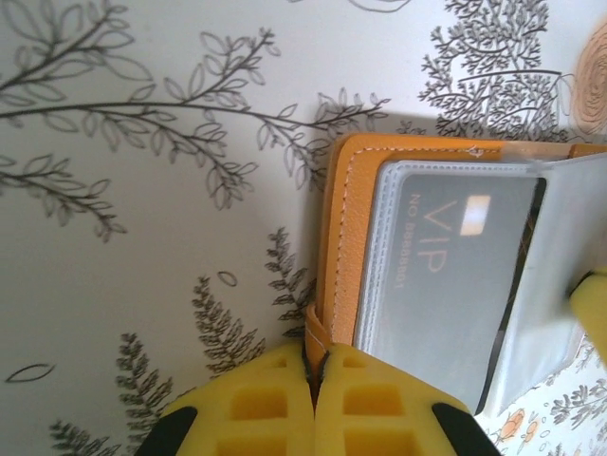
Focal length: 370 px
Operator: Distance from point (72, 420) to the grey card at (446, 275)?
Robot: 9.5cm
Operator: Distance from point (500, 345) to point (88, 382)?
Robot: 12.4cm
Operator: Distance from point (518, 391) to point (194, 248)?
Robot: 14.7cm
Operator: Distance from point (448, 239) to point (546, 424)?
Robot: 18.3cm
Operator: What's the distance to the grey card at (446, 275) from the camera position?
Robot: 10.4cm
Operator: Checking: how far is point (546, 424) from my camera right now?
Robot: 21.0cm
